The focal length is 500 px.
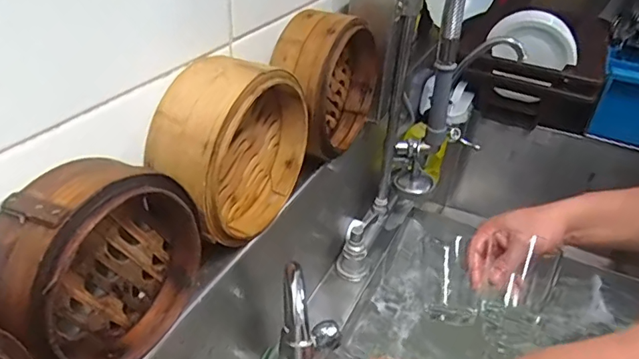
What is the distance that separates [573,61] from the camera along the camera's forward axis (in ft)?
3.676

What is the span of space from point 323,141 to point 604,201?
344mm

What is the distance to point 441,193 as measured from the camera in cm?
143.6

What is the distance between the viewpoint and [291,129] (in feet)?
1.697

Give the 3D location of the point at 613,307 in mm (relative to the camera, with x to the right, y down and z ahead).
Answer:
(481, 211, 815)

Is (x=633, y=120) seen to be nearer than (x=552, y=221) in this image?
No

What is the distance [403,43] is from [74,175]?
45.8 cm

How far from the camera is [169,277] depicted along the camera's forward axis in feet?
1.339

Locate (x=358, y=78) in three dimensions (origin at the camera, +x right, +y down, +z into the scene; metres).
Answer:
(0.051, -0.132, 0.649)

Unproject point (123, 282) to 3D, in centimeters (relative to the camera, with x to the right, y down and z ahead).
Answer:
(-14.5, 7.6, 36.8)

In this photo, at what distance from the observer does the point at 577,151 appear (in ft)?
3.849

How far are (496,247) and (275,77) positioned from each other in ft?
1.141

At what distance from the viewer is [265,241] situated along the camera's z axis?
28.53 inches

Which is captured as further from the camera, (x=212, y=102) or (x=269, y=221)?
(x=269, y=221)

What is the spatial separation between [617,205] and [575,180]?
0.702 meters

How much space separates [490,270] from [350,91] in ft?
0.927

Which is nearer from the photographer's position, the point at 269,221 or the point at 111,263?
the point at 111,263

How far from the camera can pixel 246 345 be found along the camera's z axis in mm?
631

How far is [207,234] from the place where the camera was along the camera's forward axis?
419 mm

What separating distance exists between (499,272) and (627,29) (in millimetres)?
1114

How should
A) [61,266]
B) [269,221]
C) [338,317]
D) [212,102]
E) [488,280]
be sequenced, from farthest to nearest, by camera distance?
[338,317] → [488,280] → [269,221] → [212,102] → [61,266]

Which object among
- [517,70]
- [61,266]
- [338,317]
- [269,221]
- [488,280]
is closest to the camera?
[61,266]

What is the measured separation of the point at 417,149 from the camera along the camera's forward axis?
2.496ft
